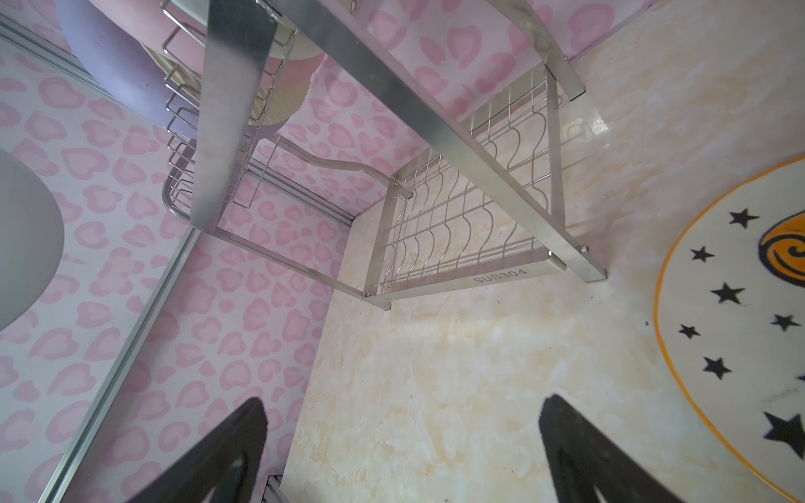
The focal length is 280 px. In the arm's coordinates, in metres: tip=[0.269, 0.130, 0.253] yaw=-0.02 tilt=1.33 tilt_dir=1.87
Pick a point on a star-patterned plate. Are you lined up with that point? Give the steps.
Star-patterned plate: pixel (730, 289)
Going straight down, the gripper lands at: (654, 463)
Error right in the image ≈ 0.098 m
Error up in the image ≈ 0.091 m
Image right, in the arm's axes = (cos(yaw), sin(yaw)) = (cos(-0.02), sin(-0.02)) = (1.000, -0.020)
Image up, in the arm's axes = (-sin(yaw), cos(yaw)) = (0.020, 1.000)
Move = error right × image right + error up × image up = 0.098 × (1.000, -0.020) + 0.091 × (0.020, 1.000) = (0.100, 0.089) m
Target = tip + move = (0.269, 0.130) + (0.100, 0.089) = (0.369, 0.219) m
Length of the move = √(0.100² + 0.089²) = 0.134 m
Lined up (within 0.02 m)? 0.134 ≥ 0.02, so no
